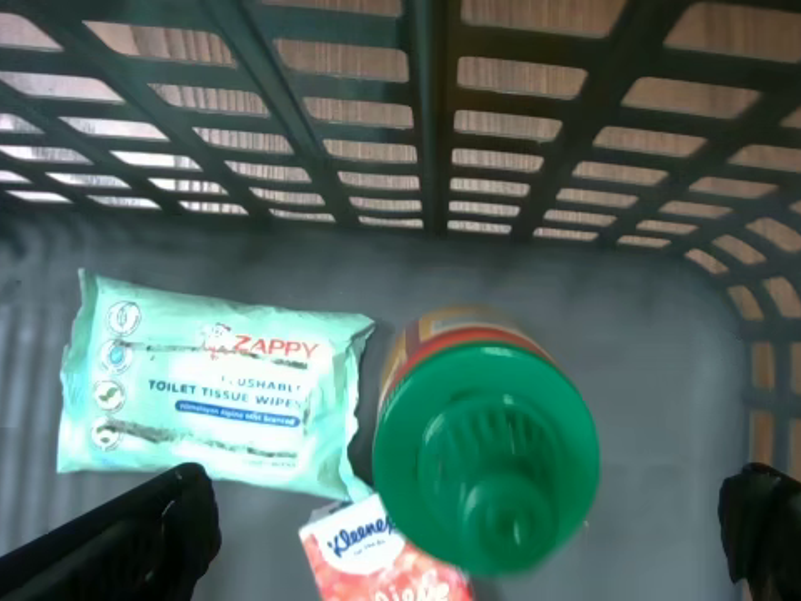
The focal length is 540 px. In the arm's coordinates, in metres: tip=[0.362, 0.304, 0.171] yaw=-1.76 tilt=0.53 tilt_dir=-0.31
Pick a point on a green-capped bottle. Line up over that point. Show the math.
Green-capped bottle: pixel (484, 454)
Spot straight below the gripper: (472, 493)
Gap right in the picture ≈ 0.001 m
Gap up in the picture ≈ 0.009 m
Picture right, in the arm's axes = (cos(yaw), sin(yaw)) = (cos(-1.76), sin(-1.76)) = (-0.188, -0.982)
Picture up, in the arm's axes = (-sin(yaw), cos(yaw)) = (0.982, -0.188)
Move = gap right × picture right + gap up × picture up = 0.001 × (-0.188, -0.982) + 0.009 × (0.982, -0.188) = (0.009, -0.003) m
New position = tip + move = (0.362, 0.304) + (0.009, -0.003) = (0.371, 0.301) m
Distance to move = √(0.009² + (-0.003)²) = 0.009 m
Lined up already (within 0.02 m)? 0.009 < 0.02, so yes
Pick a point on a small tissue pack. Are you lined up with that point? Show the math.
Small tissue pack: pixel (379, 565)
Spot straight below the gripper: (472, 493)
Gap right in the picture ≈ -0.029 m
Gap up in the picture ≈ -0.064 m
Picture right, in the arm's axes = (cos(yaw), sin(yaw)) = (cos(-1.76), sin(-1.76)) = (-0.188, -0.982)
Picture up, in the arm's axes = (-sin(yaw), cos(yaw)) = (0.982, -0.188)
Move = gap right × picture right + gap up × picture up = -0.029 × (-0.188, -0.982) + (-0.064) × (0.982, -0.188) = (-0.057, 0.041) m
New position = tip + move = (0.362, 0.304) + (-0.057, 0.041) = (0.305, 0.345) m
Distance to move = √((-0.057)² + 0.041²) = 0.070 m
Lined up (within 0.02 m)? 0.070 ≥ 0.02, so no
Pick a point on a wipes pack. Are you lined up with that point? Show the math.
Wipes pack: pixel (209, 393)
Spot straight below the gripper: (472, 493)
Gap right in the picture ≈ -0.094 m
Gap up in the picture ≈ 0.004 m
Picture right, in the arm's axes = (cos(yaw), sin(yaw)) = (cos(-1.76), sin(-1.76)) = (-0.188, -0.982)
Picture up, in the arm's axes = (-sin(yaw), cos(yaw)) = (0.982, -0.188)
Move = gap right × picture right + gap up × picture up = -0.094 × (-0.188, -0.982) + 0.004 × (0.982, -0.188) = (0.022, 0.092) m
New position = tip + move = (0.362, 0.304) + (0.022, 0.092) = (0.384, 0.396) m
Distance to move = √(0.022² + 0.092²) = 0.095 m
Lined up (within 0.02 m)? 0.095 ≥ 0.02, so no
